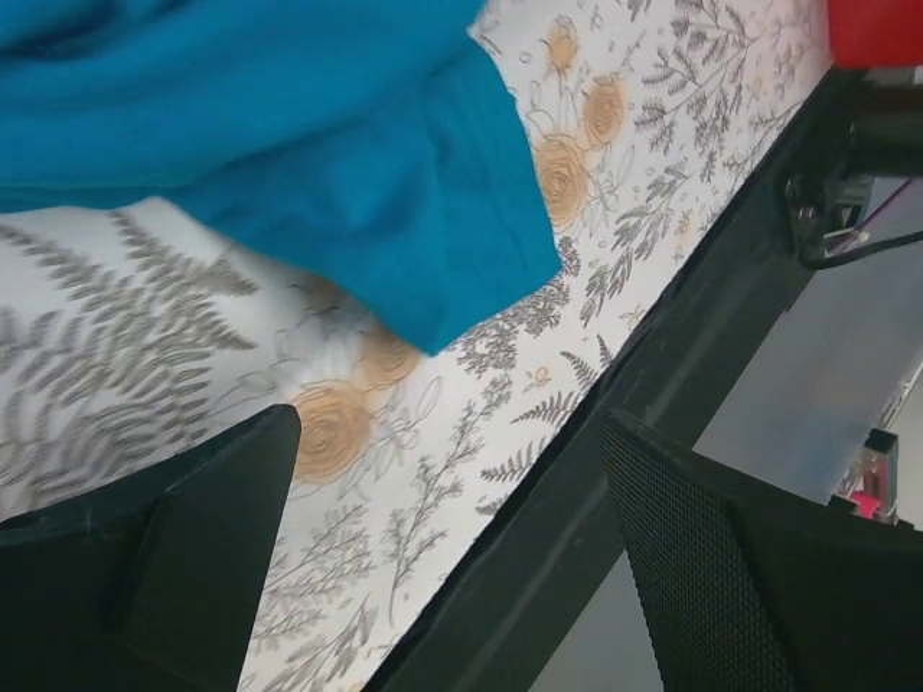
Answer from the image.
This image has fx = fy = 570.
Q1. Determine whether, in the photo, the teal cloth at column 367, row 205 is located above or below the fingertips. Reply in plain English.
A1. In the photo, the teal cloth at column 367, row 205 is above the fingertips.

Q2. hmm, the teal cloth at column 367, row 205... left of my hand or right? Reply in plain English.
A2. To line up with the teal cloth at column 367, row 205, the gripper must shift left.

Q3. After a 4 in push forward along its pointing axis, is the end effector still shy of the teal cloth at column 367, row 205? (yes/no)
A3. no

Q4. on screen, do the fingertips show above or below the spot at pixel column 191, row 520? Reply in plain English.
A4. The fingertips appear above the spot at pixel column 191, row 520 in the shot.

